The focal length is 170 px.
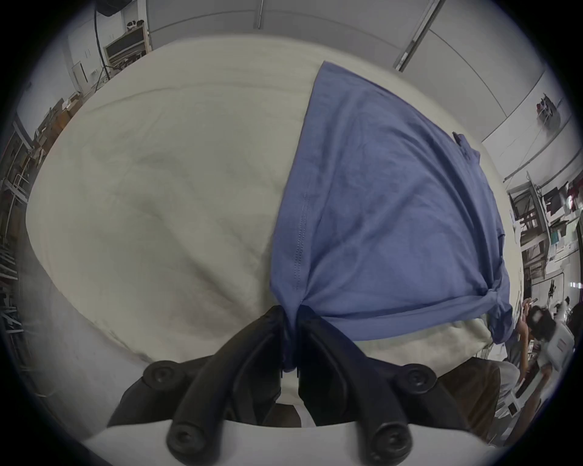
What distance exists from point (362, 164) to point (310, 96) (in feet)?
0.45

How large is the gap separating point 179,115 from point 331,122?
0.19 metres

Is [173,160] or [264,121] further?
[264,121]

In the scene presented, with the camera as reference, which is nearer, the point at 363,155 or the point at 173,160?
the point at 173,160

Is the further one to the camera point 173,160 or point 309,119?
point 309,119

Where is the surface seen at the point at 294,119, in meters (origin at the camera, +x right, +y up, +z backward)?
(0.004, 0.139, -0.179)

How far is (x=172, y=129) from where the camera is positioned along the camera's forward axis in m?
0.15

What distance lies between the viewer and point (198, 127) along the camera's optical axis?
153mm

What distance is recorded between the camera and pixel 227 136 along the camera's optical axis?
0.513 ft

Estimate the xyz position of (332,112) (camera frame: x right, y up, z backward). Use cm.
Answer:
(5.2, 15.1, -17.6)

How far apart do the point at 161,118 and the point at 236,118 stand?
0.11 meters

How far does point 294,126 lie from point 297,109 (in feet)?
0.12

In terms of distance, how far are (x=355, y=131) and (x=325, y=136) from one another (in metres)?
0.04

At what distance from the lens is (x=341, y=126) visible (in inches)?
6.75

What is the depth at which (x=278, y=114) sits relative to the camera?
0.18 m

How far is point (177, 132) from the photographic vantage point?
14.8cm

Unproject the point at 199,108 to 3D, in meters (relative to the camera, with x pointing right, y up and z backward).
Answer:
(-0.116, 0.158, -0.160)

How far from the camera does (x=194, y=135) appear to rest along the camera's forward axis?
0.15m

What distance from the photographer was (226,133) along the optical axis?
0.16 metres

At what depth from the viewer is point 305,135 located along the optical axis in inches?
6.64

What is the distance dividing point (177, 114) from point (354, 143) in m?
0.22
